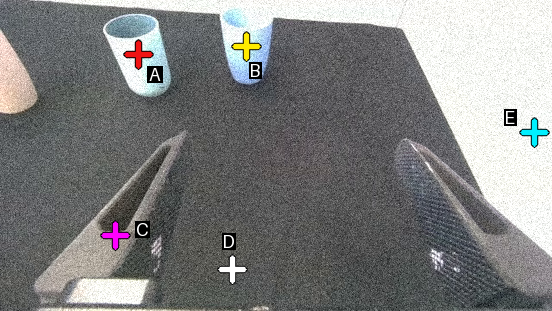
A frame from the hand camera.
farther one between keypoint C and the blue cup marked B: The blue cup marked B.
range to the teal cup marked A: 378 mm.
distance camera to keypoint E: 307 mm.
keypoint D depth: 286 mm.
